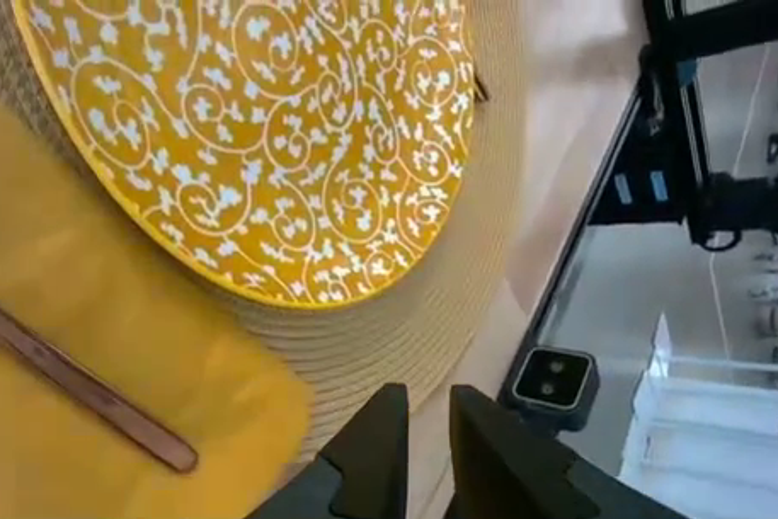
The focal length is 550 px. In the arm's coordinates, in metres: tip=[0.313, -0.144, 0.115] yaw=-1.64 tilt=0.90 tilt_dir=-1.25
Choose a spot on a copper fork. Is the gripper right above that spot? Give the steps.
Copper fork: at (77, 378)
Going straight down, the gripper lands at: (153, 360)
Gap right in the image ≈ -0.023 m
Gap up in the image ≈ -0.004 m
Image right, in the arm's axes = (cos(yaw), sin(yaw)) = (cos(-1.64), sin(-1.64)) = (-0.069, -0.998)
Image up, in the arm's axes = (-sin(yaw), cos(yaw)) = (0.998, -0.069)
Move = gap right × image right + gap up × image up = -0.023 × (-0.069, -0.998) + (-0.004) × (0.998, -0.069) = (-0.002, 0.023) m
New position = tip + move = (0.313, -0.144) + (-0.002, 0.023) = (0.311, -0.121) m
Distance to move = √((-0.002)² + 0.023²) = 0.023 m
Lined up (within 0.02 m)? 0.023 ≥ 0.02, so no
